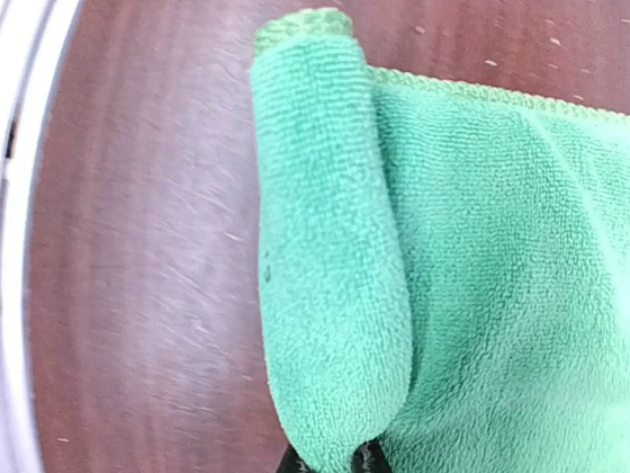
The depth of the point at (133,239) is 0.10 m.
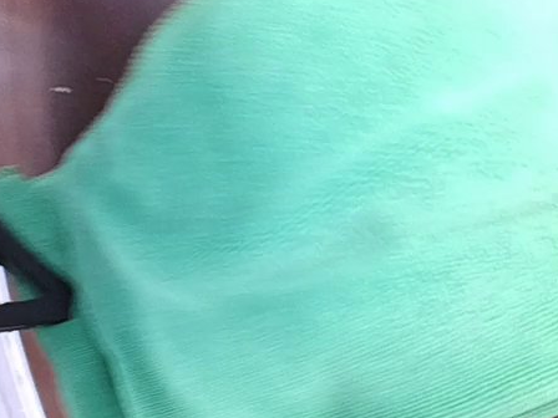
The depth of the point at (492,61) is 0.10 m.
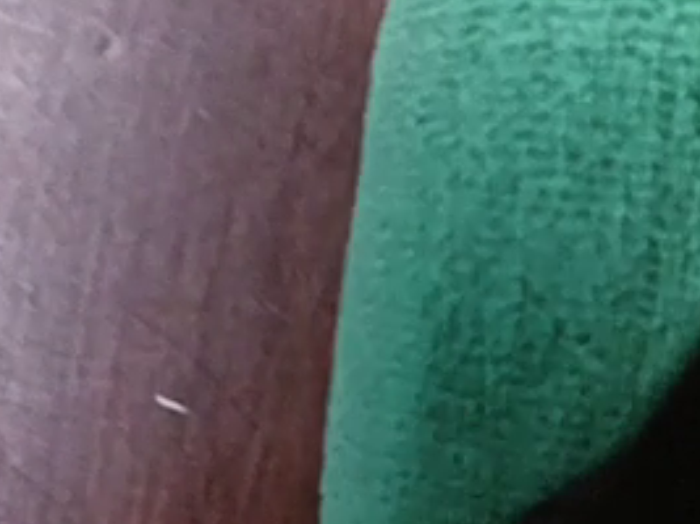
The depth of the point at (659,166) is 0.06 m.
